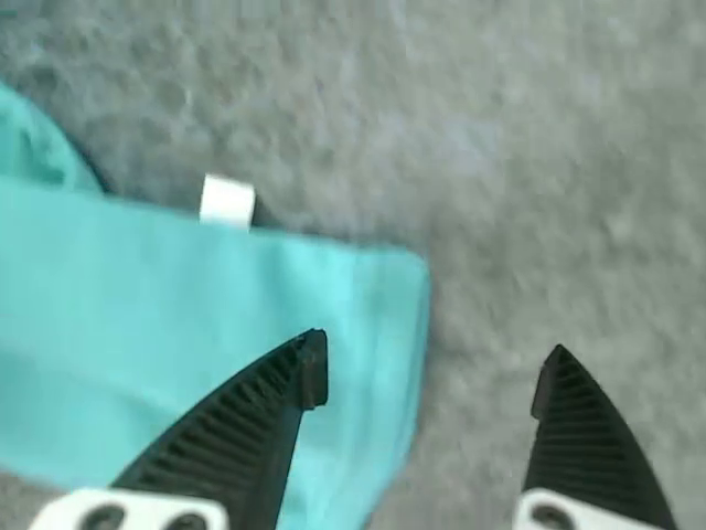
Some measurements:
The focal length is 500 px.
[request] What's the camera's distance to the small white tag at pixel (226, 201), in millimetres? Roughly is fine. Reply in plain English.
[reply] Looking through the camera, the small white tag at pixel (226, 201) is about 136 mm away.
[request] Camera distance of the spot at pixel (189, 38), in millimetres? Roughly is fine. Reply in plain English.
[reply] The spot at pixel (189, 38) appears at a camera distance of 120 mm.
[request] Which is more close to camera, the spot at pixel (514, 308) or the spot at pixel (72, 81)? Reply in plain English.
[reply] Out of the spot at pixel (514, 308) and the spot at pixel (72, 81), closest to the camera is the spot at pixel (72, 81).
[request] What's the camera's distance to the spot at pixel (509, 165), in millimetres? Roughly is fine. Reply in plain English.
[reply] In camera coordinates, the spot at pixel (509, 165) has a depth of 133 mm.
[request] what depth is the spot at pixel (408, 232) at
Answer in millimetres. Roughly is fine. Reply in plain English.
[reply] Relative to the camera, the spot at pixel (408, 232) sits at a depth of 142 mm.
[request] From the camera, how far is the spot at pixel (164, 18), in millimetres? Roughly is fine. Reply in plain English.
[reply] The z-distance from the camera to the spot at pixel (164, 18) is 118 mm.
